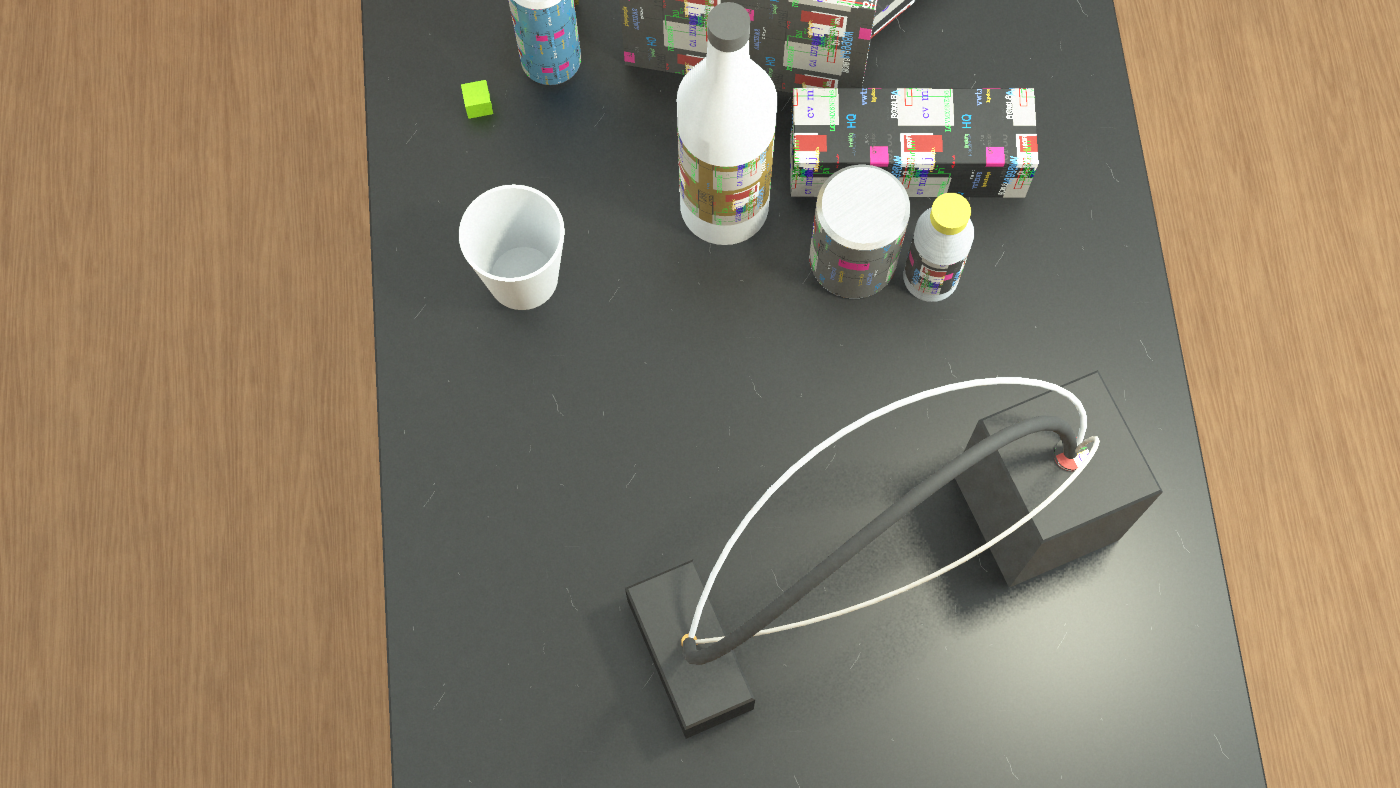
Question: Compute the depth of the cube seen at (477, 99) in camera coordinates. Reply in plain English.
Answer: By my estimate, the cube seen at (477, 99) is 1.53 meters from the camera.

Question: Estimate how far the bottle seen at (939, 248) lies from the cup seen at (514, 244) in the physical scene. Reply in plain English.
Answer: distance from the cup seen at (514, 244) to the bottle seen at (939, 248) is roughly 0.36 meters

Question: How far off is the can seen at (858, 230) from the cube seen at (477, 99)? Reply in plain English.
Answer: The Euclidean distance from the cube seen at (477, 99) to the can seen at (858, 230) measures 0.37 meters.

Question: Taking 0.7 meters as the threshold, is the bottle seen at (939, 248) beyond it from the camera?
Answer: Yes.

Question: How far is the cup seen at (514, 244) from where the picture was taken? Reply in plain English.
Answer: Along the camera's viewing axis, the cup seen at (514, 244) is 1.49 meters out.

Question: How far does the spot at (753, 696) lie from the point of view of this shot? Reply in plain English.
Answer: The distance from the camera to the spot at (753, 696) is 1.33 meters.

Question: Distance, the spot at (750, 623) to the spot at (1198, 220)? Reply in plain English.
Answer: The spot at (750, 623) and the spot at (1198, 220) are 1.25 meters apart.

